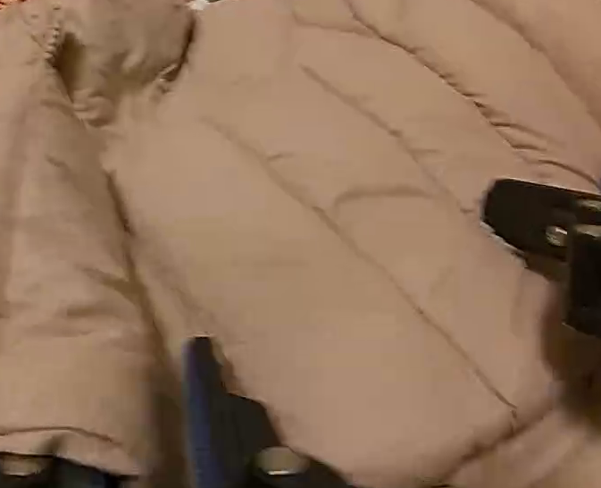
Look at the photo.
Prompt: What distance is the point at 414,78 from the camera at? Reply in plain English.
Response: The point at 414,78 has a depth from the camera of 18.4 centimeters.

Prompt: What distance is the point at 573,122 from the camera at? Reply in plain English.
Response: The point at 573,122 has a depth from the camera of 16.9 centimeters.

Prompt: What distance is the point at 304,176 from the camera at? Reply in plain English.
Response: The point at 304,176 has a depth from the camera of 15.3 centimeters.

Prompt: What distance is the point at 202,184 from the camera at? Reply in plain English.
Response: The point at 202,184 has a depth from the camera of 15.3 centimeters.

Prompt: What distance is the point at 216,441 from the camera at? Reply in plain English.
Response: The point at 216,441 has a depth from the camera of 8.7 centimeters.

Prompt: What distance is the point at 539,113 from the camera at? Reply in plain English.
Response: The point at 539,113 has a depth from the camera of 17.1 centimeters.

